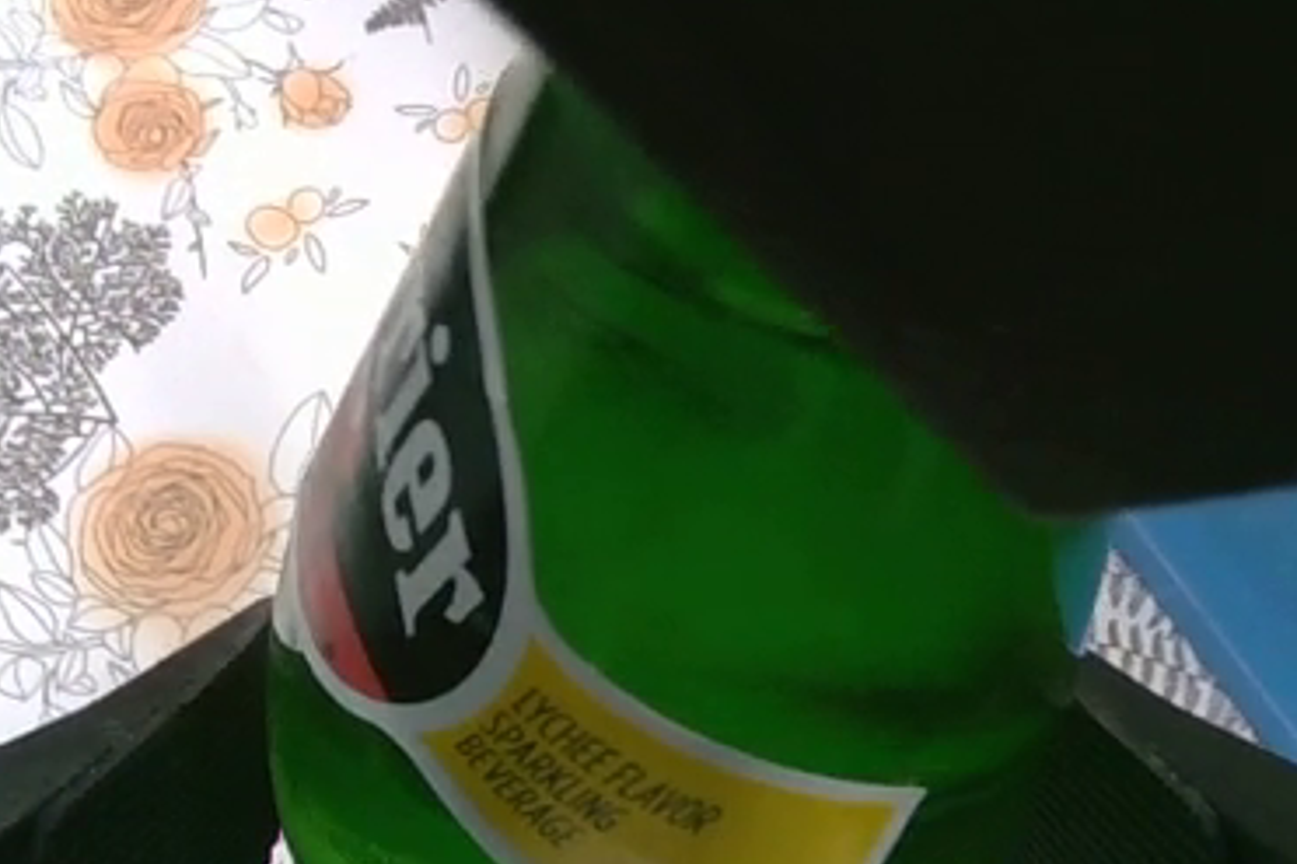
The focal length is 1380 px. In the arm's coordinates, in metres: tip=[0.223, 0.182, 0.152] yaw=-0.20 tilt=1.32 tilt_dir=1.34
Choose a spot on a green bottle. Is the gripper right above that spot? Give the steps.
Green bottle: pixel (672, 666)
Going straight down, the gripper lands at: (565, 846)
Offset right in the image ~ -0.005 m (measured parallel to the ground, though from here the point appears right of the landing spot)
Offset up in the image ~ -0.025 m (measured parallel to the ground, though from here the point appears above the landing spot)
Image right, in the arm's axes = (cos(yaw), sin(yaw)) = (cos(-0.20), sin(-0.20)) = (0.980, -0.199)
Image up, in the arm's axes = (-sin(yaw), cos(yaw)) = (0.199, 0.980)
Move = offset right * image right + offset up * image up = -0.005 * (0.980, -0.199) + (-0.025) * (0.199, 0.980) = (-0.010, -0.024) m
New position = tip + move = (0.223, 0.182) + (-0.010, -0.024) = (0.213, 0.158) m
Distance to move = sqrt((-0.010)**2 + (-0.024)**2) = 0.026 m
Lined up (within 0.02 m)? 0.026 >= 0.02, so no
